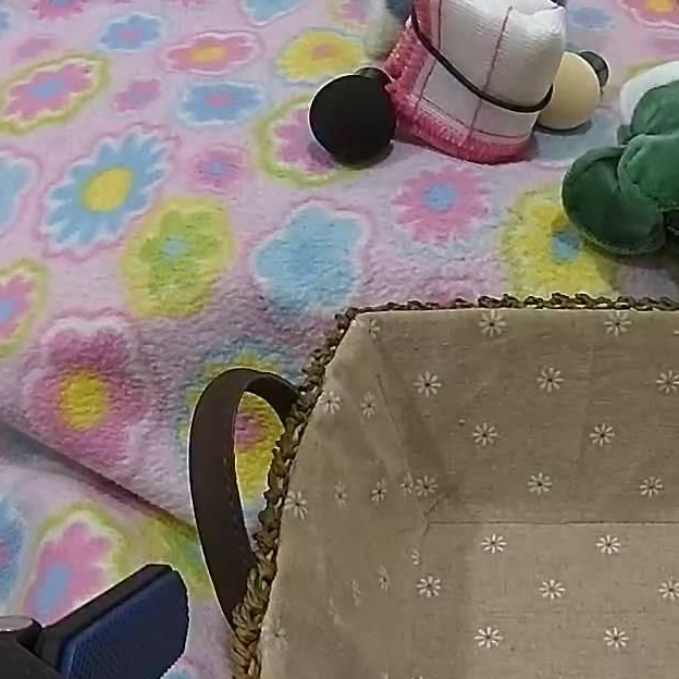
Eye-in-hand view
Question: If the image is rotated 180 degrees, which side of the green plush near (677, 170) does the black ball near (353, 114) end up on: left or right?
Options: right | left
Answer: right

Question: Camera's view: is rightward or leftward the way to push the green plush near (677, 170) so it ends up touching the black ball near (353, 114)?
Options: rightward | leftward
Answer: leftward

